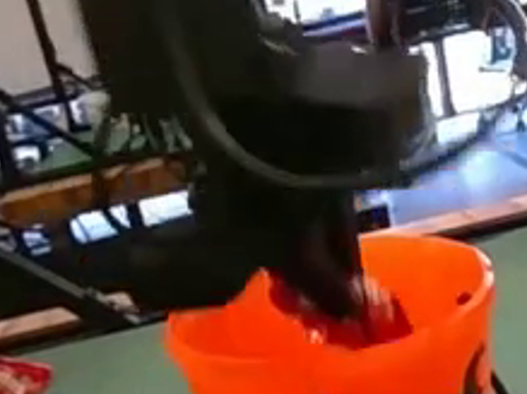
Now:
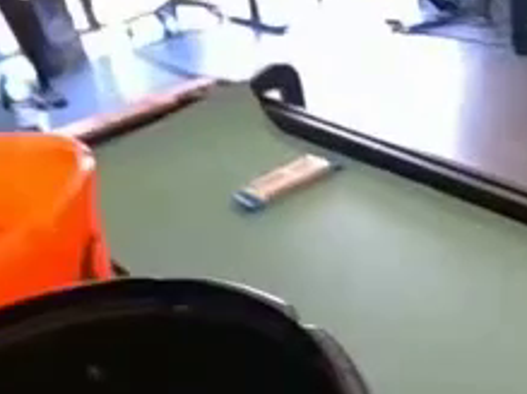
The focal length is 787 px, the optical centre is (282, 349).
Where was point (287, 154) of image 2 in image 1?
out of view
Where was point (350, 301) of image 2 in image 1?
out of view
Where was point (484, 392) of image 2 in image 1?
out of view
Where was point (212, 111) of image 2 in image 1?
out of view
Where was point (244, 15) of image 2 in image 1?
out of view
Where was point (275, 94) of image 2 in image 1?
out of view
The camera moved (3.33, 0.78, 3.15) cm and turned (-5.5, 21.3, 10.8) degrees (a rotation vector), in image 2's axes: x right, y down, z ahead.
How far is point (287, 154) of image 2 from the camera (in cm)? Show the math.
In image 1: out of view, so can't triangulate
Estimated depth ~ 68.8 cm
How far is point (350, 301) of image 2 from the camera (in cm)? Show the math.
In image 1: out of view, so can't triangulate
Estimated depth ~ 47.4 cm
